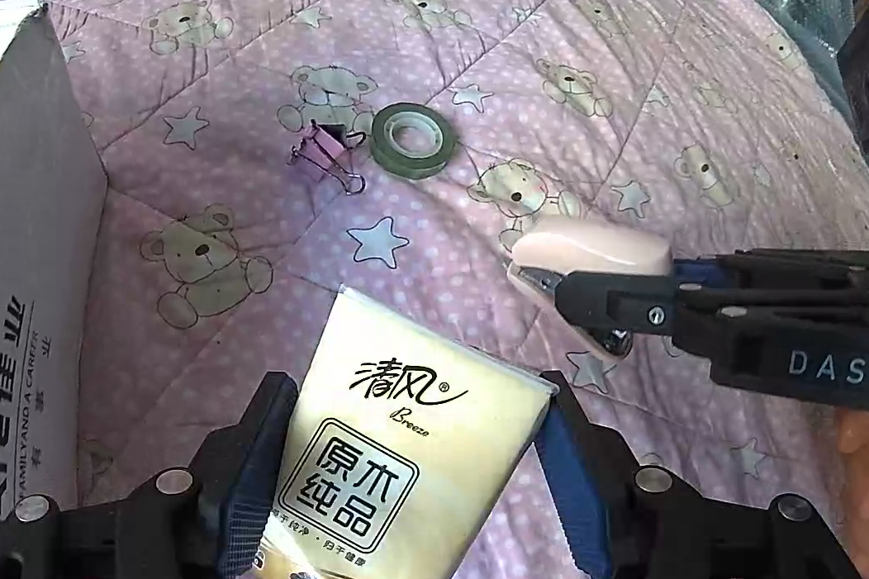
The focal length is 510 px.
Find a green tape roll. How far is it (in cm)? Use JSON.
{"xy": [415, 140], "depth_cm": 28.5}
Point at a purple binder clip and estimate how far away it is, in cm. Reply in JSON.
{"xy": [327, 158], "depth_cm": 25.3}
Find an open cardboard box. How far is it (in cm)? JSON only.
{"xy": [1, 269], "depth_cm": 11.5}
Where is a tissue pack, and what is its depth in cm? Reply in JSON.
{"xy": [389, 484], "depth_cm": 9.3}
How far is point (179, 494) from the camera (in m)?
0.071
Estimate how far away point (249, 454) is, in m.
0.085
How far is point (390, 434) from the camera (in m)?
0.097
